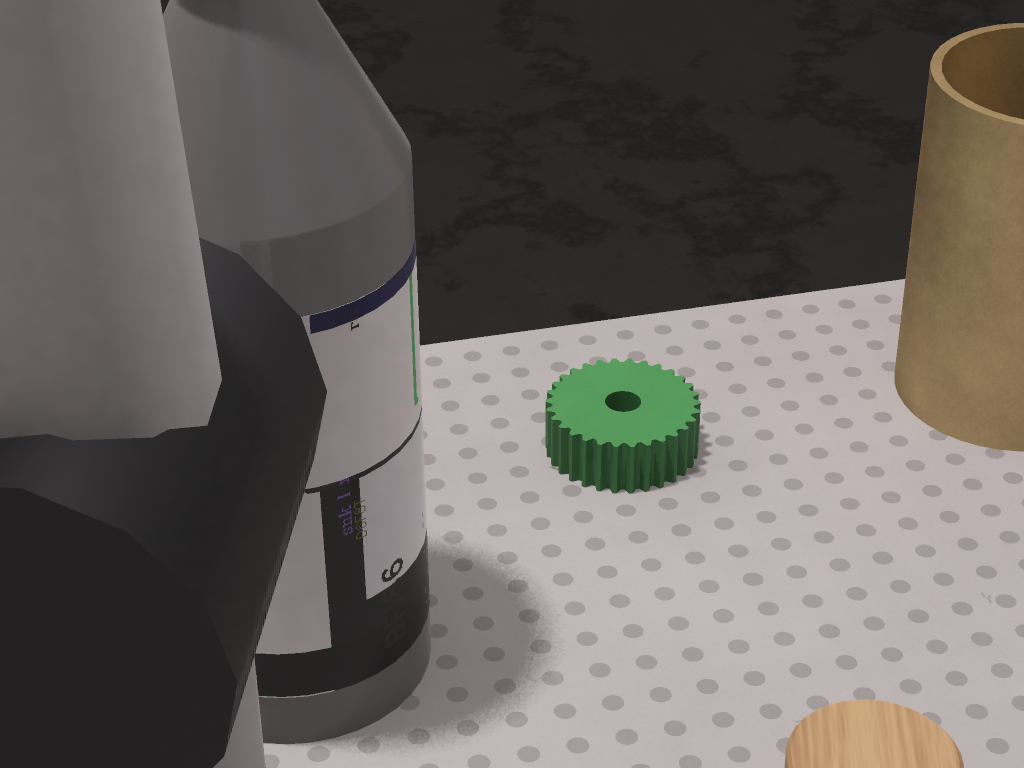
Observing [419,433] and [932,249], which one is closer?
[419,433]

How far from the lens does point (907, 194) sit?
2302mm

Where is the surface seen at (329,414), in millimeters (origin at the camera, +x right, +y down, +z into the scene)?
(-39, 7, 448)

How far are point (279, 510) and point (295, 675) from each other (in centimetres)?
18.6

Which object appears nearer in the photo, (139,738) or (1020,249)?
(139,738)

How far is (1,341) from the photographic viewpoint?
26.7 cm

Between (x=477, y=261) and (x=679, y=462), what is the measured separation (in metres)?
1.618

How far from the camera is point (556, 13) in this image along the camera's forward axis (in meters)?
2.701

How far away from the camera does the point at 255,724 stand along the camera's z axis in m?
0.333

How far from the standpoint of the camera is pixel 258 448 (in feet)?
0.994

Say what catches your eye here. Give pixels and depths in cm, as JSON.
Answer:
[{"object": "gear", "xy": [622, 425], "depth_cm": 57.8}]

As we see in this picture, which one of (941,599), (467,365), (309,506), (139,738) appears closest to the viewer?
(139,738)

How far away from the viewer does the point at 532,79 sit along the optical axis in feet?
8.344

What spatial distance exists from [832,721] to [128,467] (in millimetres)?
230

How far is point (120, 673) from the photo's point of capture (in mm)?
283

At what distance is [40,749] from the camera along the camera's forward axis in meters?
0.293

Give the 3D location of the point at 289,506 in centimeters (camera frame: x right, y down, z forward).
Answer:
(-3.3, 1.8, 31.3)

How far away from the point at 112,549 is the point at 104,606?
10mm
